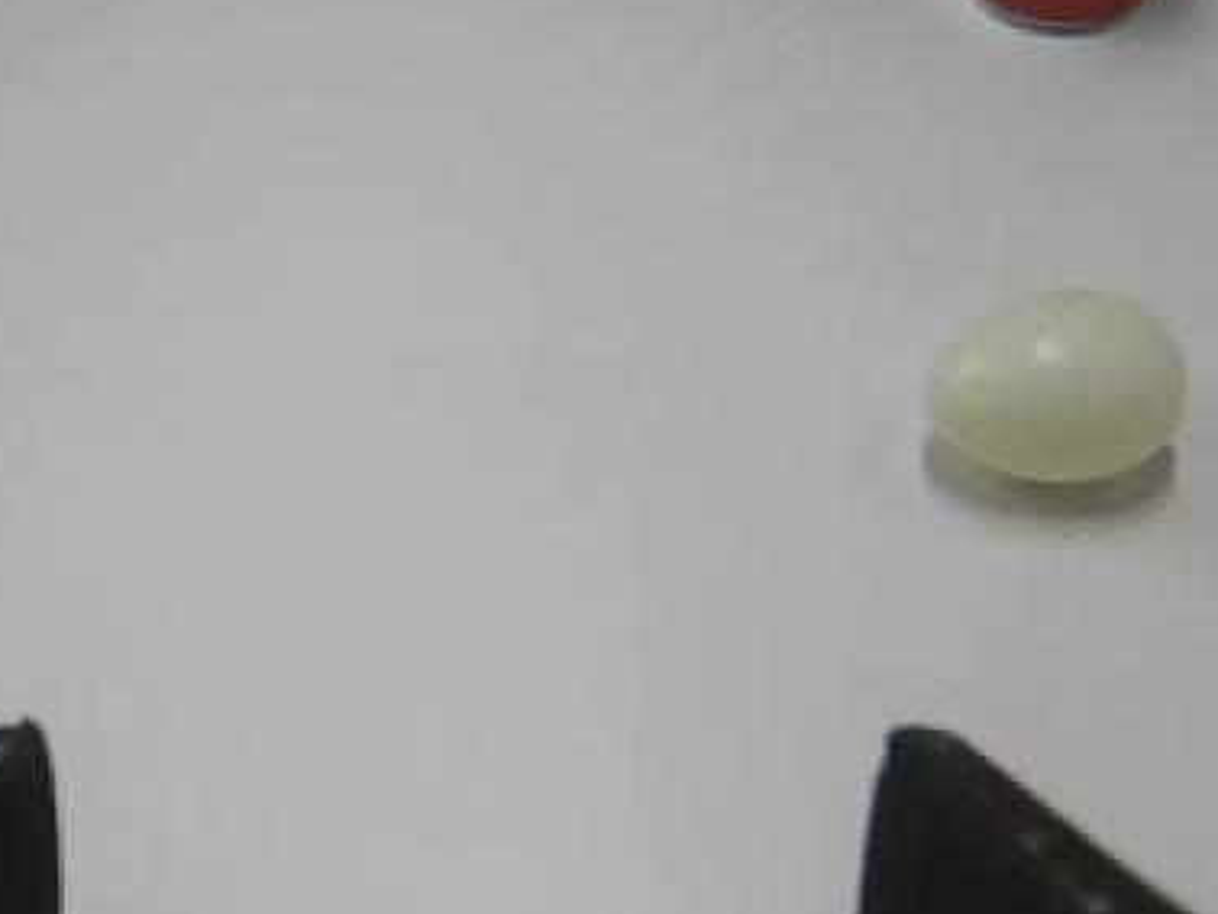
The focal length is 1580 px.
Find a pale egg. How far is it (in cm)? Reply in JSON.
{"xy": [1054, 385], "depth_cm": 34.9}
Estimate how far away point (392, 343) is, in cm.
43.0
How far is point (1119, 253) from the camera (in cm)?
42.6
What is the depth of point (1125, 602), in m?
0.361
